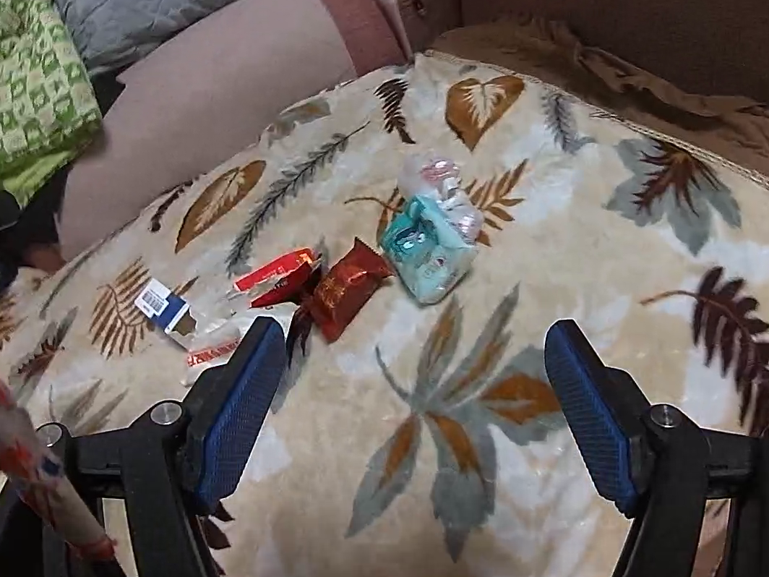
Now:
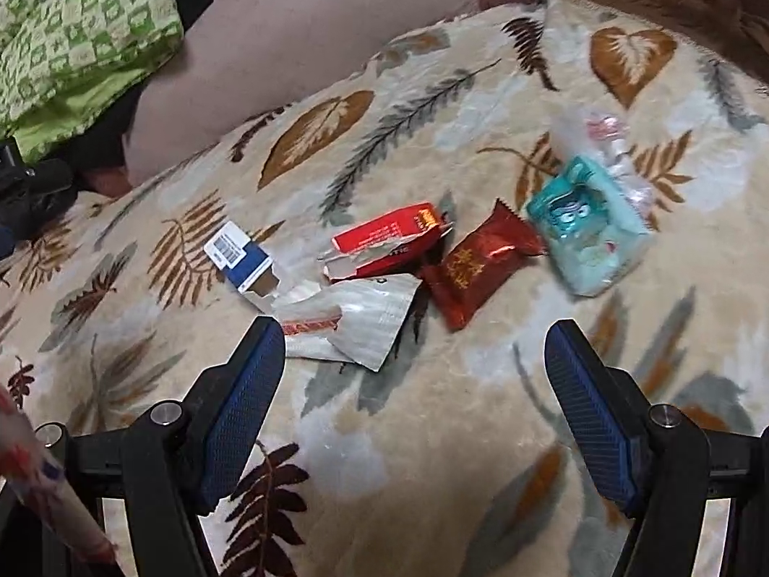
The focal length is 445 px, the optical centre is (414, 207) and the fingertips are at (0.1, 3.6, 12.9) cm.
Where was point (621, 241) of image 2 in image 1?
[447, 256]
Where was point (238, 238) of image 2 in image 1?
[162, 292]
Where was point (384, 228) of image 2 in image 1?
[272, 270]
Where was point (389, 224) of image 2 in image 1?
[276, 267]
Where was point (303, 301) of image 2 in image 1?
[213, 331]
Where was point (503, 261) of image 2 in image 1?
[360, 284]
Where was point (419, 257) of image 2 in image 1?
[299, 289]
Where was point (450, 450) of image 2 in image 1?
[333, 430]
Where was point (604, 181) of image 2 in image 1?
[434, 213]
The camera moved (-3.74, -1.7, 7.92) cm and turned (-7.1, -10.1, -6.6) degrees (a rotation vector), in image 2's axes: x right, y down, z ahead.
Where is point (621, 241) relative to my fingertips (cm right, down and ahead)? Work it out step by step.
Match in image 1: (447, 256)
Lens distortion: too large to triangulate
Depth ≈ 22.4 cm
Right of the camera ≈ 11.3 cm
Down from the camera ≈ 1.8 cm
Offset = (right, down, depth) - fingertips = (11.3, 1.8, 22.4) - (0.1, 3.6, 12.9) = (11.2, -1.8, 9.5) cm
Would closing now pinch that exact spot? no
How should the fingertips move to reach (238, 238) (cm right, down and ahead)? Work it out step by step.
Match in image 1: (162, 292)
Lens distortion: too large to triangulate
Depth ≈ 33.0 cm
Right of the camera ≈ -13.8 cm
Down from the camera ≈ 2.5 cm
Offset = (right, down, depth) - fingertips = (-13.8, 2.5, 33.0) - (0.1, 3.6, 12.9) = (-13.9, -1.1, 20.1) cm
Would closing now pinch that exact spot? no
